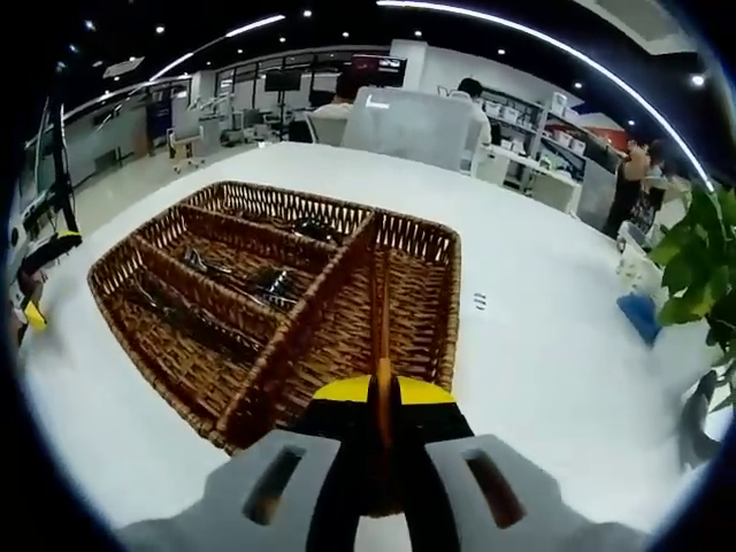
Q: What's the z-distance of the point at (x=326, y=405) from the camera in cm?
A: 7.8 cm
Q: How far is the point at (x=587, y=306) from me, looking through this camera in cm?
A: 27.0 cm
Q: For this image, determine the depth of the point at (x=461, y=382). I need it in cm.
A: 17.1 cm
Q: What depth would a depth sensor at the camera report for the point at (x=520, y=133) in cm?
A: 380.9 cm
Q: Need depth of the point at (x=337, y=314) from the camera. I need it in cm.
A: 20.0 cm
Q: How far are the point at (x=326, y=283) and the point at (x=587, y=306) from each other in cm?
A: 37.3 cm
